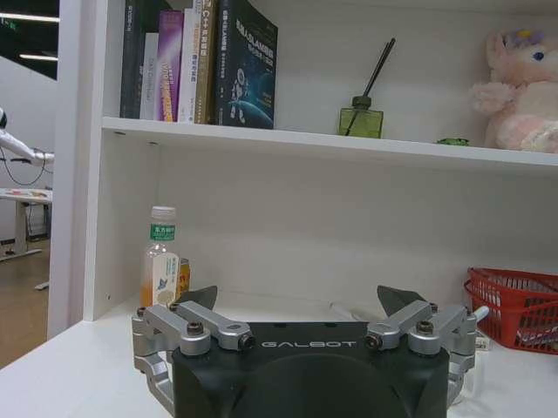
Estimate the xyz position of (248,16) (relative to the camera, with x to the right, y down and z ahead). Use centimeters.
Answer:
(-6.1, -36.5, 62.8)

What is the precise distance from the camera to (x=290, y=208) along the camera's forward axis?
2.531ft

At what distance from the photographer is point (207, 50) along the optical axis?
0.57 metres

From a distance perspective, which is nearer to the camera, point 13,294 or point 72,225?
point 72,225

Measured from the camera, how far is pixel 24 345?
1.85m

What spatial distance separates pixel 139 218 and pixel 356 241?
1.530 ft

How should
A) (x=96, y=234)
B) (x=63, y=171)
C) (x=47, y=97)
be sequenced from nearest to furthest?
1. (x=96, y=234)
2. (x=63, y=171)
3. (x=47, y=97)

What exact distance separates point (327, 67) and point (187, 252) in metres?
0.52

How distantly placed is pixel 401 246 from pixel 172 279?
0.49 metres

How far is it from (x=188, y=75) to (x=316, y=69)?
0.29 meters

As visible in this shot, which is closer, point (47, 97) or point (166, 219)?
point (166, 219)

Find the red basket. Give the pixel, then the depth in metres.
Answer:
[514,305], 0.598 metres

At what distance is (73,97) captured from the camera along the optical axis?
2.571ft

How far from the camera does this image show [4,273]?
3.03m

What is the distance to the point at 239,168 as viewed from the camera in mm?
770

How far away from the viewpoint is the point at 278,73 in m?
0.75

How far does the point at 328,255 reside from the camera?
776mm

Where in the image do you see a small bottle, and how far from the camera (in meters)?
(161, 262), 0.569 meters

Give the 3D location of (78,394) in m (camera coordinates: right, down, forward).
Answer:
(-0.228, 0.202, 0.383)
